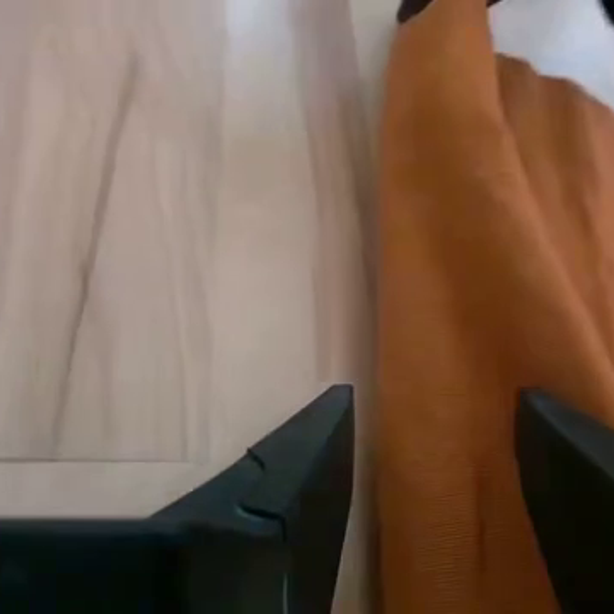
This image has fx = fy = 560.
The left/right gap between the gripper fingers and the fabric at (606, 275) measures 6.8 cm to the right.
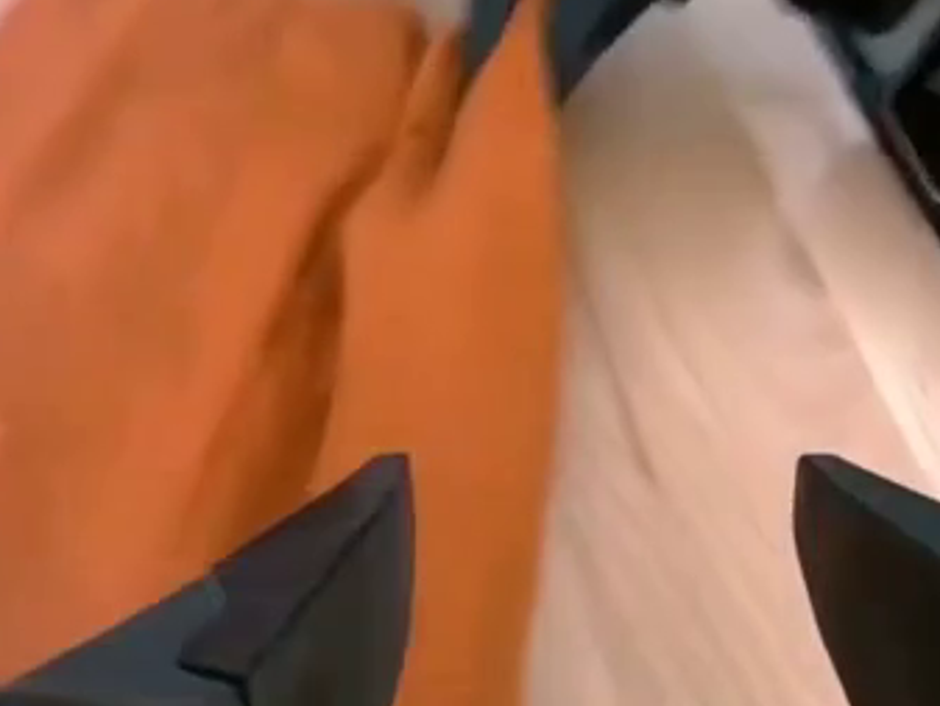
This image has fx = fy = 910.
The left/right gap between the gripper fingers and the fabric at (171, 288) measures 9.2 cm to the left.
